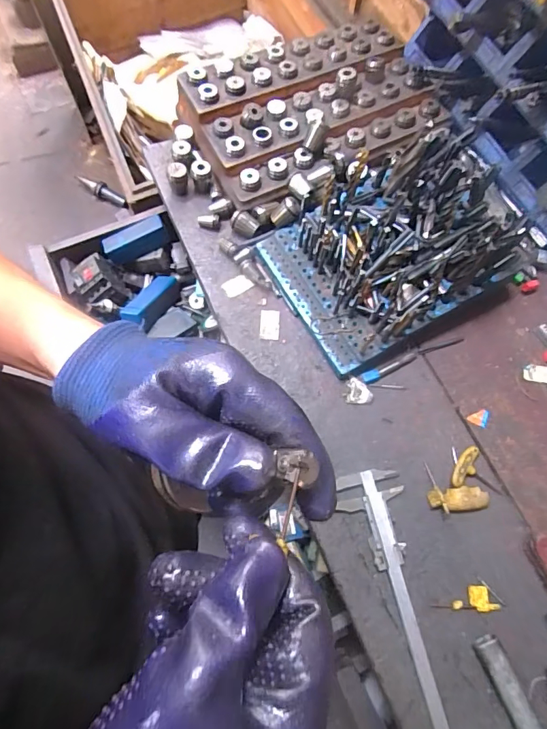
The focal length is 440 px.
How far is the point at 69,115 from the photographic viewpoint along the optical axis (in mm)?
1687

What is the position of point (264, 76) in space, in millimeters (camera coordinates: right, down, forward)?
(-13, -440, 671)

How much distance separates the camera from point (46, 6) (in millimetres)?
1242

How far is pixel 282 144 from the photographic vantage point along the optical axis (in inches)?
25.79

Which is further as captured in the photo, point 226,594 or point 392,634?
point 392,634

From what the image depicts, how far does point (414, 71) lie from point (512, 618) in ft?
2.525

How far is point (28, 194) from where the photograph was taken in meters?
1.577

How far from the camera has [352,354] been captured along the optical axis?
578 millimetres

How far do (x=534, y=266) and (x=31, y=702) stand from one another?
735 mm

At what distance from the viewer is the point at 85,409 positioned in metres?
0.219

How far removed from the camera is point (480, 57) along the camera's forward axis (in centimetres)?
63.9

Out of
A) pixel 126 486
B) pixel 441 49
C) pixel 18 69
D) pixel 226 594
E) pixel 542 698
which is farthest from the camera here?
pixel 18 69

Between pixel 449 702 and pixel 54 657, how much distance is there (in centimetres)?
41.5

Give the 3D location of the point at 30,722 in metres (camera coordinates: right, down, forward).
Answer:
(-0.133, 0.196, 0.241)

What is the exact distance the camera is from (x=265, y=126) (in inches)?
25.78

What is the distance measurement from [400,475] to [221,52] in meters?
1.348

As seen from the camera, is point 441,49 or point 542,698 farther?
point 441,49

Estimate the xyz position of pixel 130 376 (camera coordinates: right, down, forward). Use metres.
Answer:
(-0.070, 0.006, 0.214)

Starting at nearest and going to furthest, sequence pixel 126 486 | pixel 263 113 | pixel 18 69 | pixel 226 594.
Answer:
1. pixel 226 594
2. pixel 126 486
3. pixel 263 113
4. pixel 18 69

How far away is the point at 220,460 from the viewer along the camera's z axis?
21.3 centimetres

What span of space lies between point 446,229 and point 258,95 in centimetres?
35.0

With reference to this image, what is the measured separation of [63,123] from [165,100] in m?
0.945
